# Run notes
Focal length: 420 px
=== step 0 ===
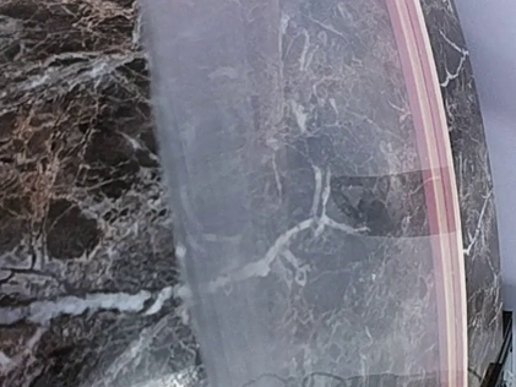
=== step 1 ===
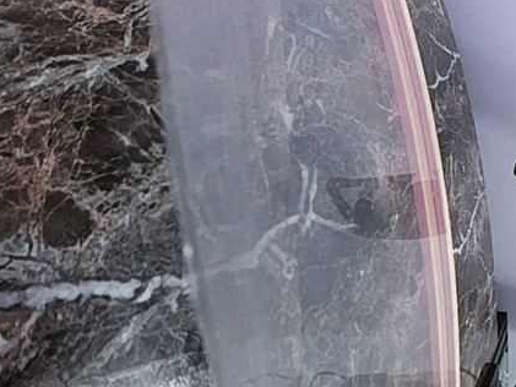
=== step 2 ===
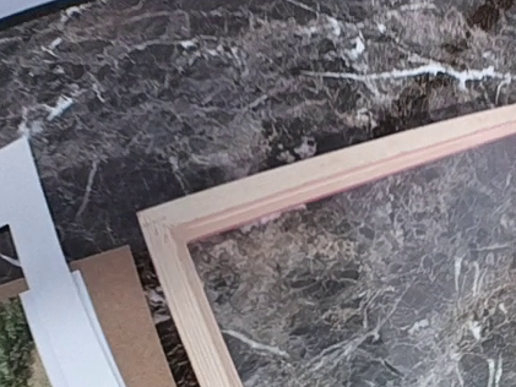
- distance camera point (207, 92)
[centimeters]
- The camera is 26.5 centimeters from point (207, 92).
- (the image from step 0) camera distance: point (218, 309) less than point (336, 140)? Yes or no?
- yes
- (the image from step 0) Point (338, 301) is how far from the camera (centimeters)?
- Close to 19.4 centimeters.
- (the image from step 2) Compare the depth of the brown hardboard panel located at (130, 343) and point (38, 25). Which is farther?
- I'd go with point (38, 25).
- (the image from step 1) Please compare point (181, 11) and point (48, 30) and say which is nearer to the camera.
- Going with point (48, 30).
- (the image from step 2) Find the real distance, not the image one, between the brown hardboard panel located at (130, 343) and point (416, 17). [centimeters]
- 34.2 centimeters or so.
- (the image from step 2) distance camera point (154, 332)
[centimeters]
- Looks like 20.4 centimeters.
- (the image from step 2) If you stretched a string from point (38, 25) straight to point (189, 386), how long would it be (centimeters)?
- Approximately 26.4 centimeters.
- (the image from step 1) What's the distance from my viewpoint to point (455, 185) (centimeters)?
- Depth: 38.4 centimeters.
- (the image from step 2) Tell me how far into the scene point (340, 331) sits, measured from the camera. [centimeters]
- It's about 22.6 centimeters away.
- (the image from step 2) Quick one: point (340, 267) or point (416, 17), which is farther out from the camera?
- Point (416, 17), it's more distant.
